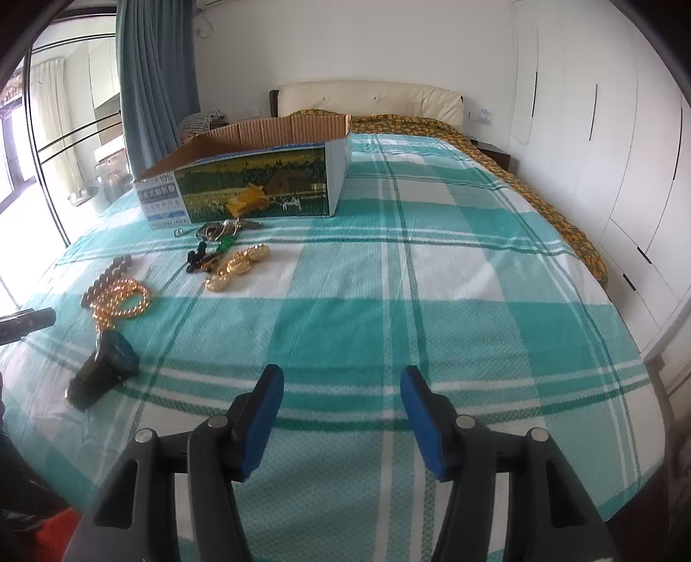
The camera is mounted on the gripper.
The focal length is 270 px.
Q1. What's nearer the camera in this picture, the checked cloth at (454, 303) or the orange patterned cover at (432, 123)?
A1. the checked cloth

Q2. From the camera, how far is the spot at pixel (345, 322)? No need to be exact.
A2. Somewhere near 18 cm.

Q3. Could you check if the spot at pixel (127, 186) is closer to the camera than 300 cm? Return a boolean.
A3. True

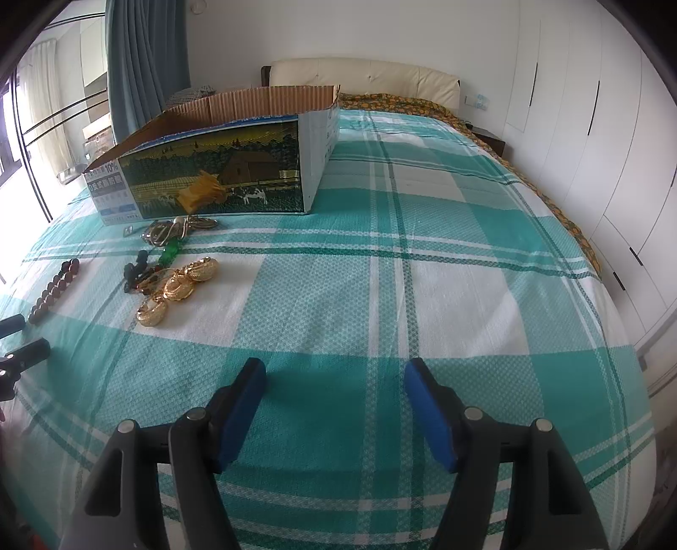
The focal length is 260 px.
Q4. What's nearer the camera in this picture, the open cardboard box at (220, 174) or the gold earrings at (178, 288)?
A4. the gold earrings

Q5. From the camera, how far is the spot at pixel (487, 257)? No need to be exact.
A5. Somewhere near 18 cm.

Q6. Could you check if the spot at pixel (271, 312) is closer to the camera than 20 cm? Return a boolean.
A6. True

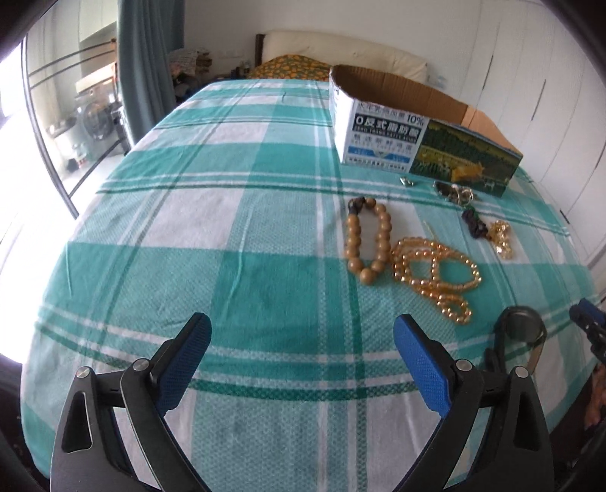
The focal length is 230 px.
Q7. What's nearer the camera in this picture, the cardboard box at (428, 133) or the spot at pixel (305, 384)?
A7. the spot at pixel (305, 384)

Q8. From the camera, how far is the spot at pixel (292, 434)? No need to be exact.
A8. Somewhere near 10 cm.

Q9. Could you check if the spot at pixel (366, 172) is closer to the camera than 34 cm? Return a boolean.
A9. True

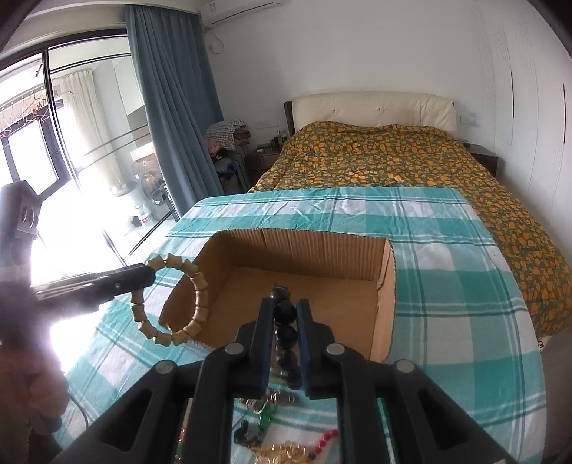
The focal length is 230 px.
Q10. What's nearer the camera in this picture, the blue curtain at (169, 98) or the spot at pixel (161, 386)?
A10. the spot at pixel (161, 386)

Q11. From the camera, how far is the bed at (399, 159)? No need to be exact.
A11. Somewhere near 153 cm.

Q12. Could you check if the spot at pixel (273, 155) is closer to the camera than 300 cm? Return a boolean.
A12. True

